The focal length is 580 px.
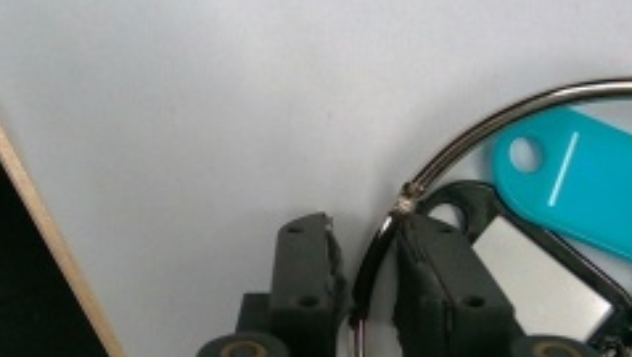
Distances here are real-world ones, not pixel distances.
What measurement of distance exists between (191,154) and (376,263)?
0.132 ft

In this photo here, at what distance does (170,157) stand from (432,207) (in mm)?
50

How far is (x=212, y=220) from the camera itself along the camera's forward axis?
0.361 ft

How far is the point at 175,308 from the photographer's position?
0.364ft

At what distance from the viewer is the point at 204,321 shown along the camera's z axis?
0.111 metres

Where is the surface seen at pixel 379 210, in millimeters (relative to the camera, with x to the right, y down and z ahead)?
(12, 6, 109)

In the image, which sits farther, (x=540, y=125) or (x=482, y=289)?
(x=540, y=125)

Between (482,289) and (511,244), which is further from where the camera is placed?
(511,244)

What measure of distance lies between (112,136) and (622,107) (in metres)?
0.095

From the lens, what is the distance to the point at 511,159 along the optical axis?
4.14 inches

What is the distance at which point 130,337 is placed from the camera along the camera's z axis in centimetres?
11.2

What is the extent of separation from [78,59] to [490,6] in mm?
77

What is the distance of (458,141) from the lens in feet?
0.343

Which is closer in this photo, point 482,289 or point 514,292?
point 482,289

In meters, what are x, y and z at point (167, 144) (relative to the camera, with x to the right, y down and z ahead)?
(-0.028, -0.006, 0.110)

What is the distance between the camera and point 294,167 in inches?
4.30

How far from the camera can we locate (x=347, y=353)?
0.358 ft

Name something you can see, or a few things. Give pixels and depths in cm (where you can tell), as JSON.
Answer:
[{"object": "large metal key ring", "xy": [604, 85]}, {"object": "teal tag", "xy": [614, 194], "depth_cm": 10.0}]
